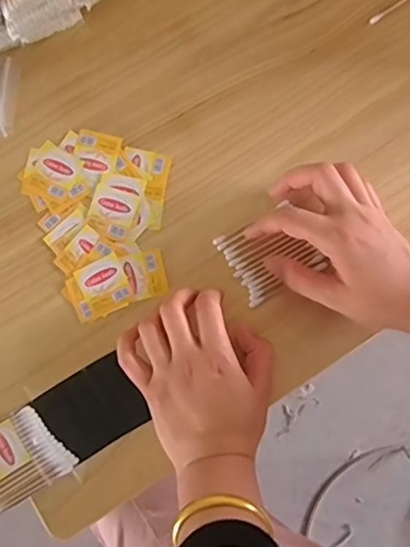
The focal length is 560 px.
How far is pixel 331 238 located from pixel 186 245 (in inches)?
4.91

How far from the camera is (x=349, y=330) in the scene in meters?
0.45

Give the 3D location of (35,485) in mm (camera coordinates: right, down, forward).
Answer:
(-133, 165, 437)

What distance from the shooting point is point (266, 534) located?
1.159 ft

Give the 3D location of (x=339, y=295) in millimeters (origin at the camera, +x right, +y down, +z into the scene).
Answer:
(98, 16, 413)

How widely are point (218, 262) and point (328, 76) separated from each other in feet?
0.63

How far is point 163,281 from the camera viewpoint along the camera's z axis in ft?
1.53

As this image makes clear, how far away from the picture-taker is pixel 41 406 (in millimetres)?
454

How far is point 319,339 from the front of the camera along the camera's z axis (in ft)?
1.50

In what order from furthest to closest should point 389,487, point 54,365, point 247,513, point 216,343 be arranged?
1. point 389,487
2. point 54,365
3. point 216,343
4. point 247,513

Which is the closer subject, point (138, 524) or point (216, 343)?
point (216, 343)

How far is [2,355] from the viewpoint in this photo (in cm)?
46.0

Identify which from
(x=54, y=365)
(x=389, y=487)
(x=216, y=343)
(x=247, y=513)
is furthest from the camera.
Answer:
(x=389, y=487)

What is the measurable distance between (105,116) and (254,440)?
300 mm

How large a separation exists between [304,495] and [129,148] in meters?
0.68

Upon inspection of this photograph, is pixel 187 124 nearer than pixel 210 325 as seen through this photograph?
No

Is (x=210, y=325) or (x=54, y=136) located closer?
(x=210, y=325)

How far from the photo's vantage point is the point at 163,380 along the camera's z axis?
41.9 centimetres

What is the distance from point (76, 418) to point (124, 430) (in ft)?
0.14

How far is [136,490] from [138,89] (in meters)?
0.34

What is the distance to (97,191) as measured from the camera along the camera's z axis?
47.8 centimetres

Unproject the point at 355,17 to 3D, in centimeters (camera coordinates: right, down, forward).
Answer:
(13.5, -23.0, 50.2)

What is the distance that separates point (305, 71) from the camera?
493 mm
